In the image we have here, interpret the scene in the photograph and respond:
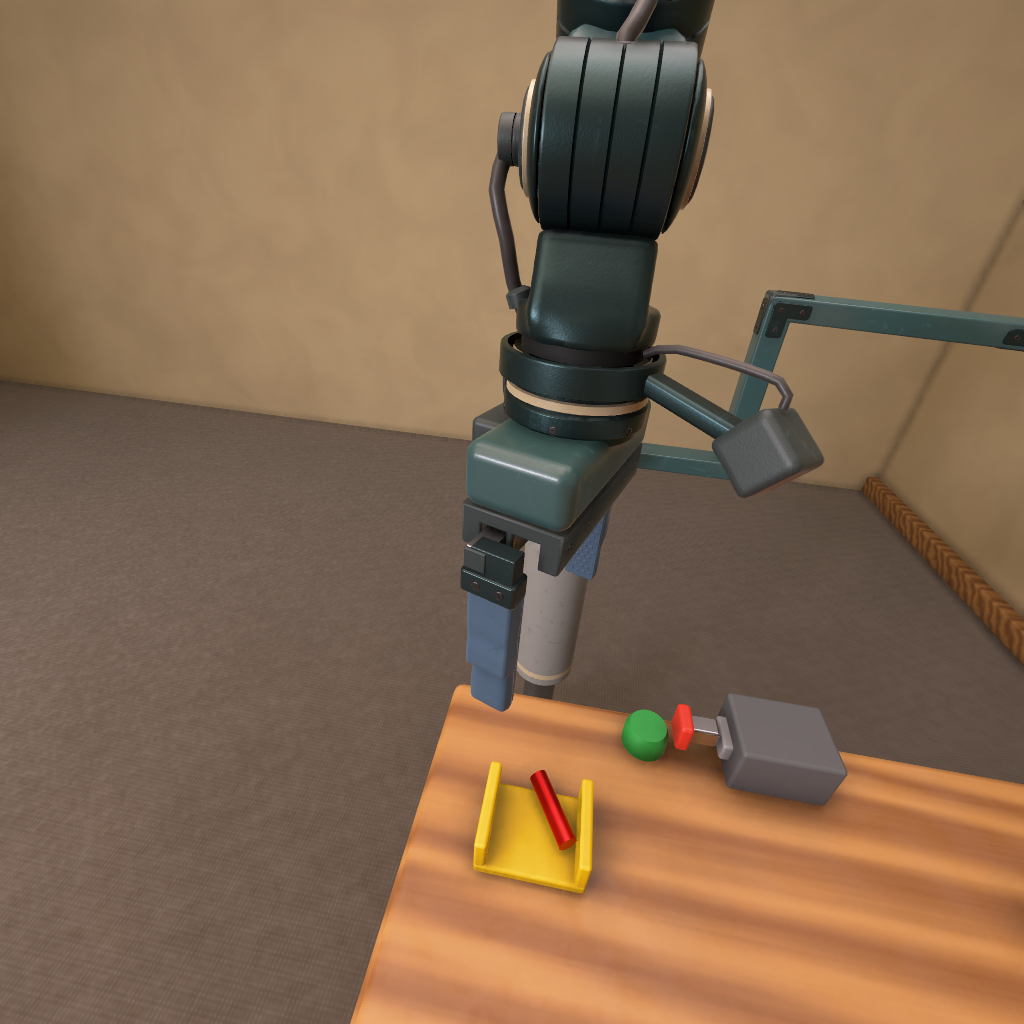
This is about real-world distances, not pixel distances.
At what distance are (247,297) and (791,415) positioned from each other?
3.157m

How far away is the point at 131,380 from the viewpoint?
3.067 meters

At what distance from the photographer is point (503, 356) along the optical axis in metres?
0.200

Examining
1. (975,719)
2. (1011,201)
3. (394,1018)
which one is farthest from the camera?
(1011,201)

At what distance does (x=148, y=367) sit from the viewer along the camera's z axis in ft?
9.844

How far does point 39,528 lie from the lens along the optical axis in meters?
1.924

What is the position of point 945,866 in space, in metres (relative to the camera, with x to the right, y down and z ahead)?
(0.371, 0.303, 0.421)

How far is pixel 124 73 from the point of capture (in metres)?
2.238

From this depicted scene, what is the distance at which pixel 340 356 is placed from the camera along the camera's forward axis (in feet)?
9.089

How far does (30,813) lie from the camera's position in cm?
107.3

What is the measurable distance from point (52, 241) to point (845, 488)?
455.4cm

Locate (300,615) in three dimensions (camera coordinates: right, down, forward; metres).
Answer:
(-0.699, 0.342, 1.625)

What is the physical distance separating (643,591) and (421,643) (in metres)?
0.841

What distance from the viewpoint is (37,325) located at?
297.2 centimetres

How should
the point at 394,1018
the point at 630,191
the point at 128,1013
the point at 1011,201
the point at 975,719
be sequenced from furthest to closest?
the point at 1011,201
the point at 975,719
the point at 128,1013
the point at 394,1018
the point at 630,191

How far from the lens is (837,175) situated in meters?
2.028

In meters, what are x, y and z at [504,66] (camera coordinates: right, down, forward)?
(-0.031, -1.828, 2.017)

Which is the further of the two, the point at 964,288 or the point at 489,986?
the point at 964,288

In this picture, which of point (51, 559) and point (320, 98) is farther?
point (320, 98)

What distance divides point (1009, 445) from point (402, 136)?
2.801 meters

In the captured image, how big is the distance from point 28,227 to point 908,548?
4764mm

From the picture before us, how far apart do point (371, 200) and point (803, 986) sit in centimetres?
284.1

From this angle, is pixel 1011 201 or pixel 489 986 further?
pixel 1011 201
